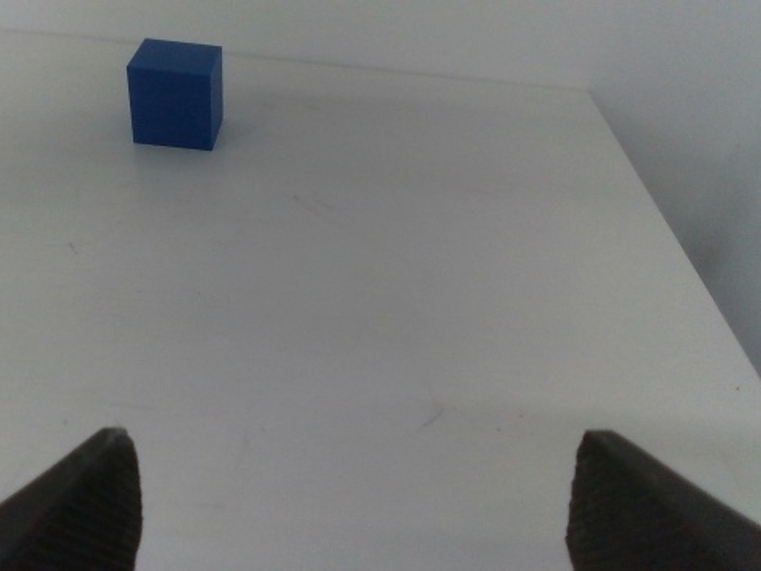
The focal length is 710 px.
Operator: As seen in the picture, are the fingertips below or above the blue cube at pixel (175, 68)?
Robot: The fingertips appear below the blue cube at pixel (175, 68) in the picture.
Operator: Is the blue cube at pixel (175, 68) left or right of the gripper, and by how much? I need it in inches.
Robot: I'd say 3.8 inches left.
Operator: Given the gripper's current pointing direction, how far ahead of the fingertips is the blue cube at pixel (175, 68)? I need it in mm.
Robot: About 359 millimeters, forward only.
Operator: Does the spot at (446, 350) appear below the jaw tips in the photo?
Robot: No.
